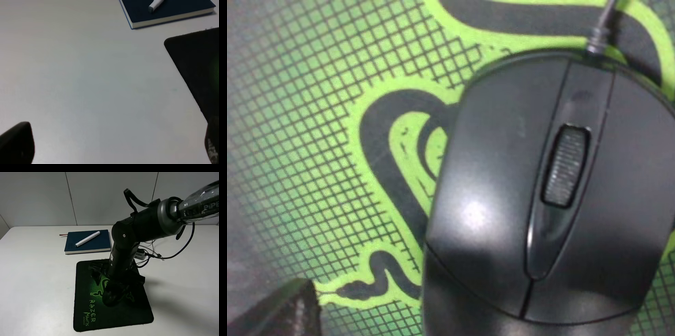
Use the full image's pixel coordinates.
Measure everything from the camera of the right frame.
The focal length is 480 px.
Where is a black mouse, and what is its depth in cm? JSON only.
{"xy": [488, 197], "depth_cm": 11.6}
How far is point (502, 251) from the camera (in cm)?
11.7
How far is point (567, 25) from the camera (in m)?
0.12
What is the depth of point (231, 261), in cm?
17.1
